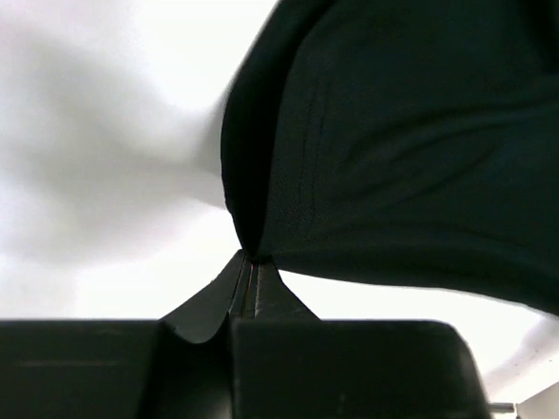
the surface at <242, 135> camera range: 183 millimeters.
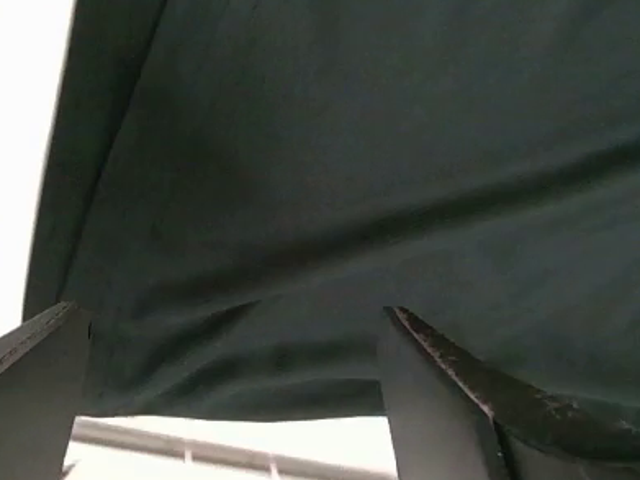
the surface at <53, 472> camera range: 121 millimeters.
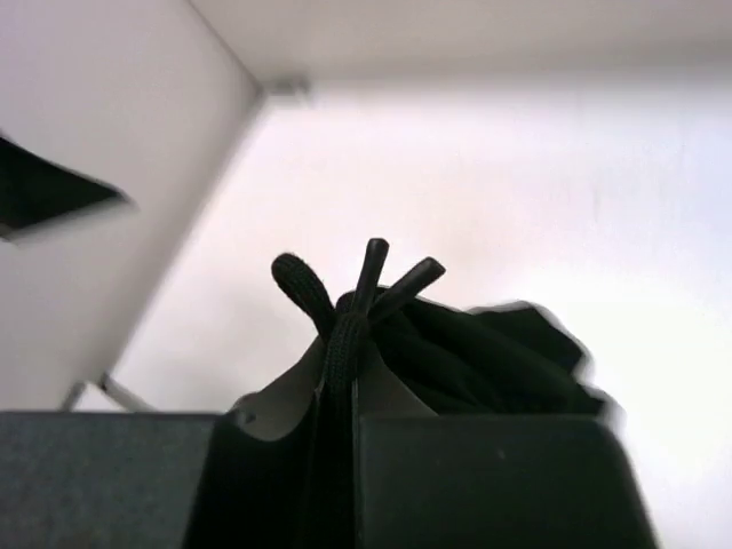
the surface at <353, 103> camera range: 796 millimeters.
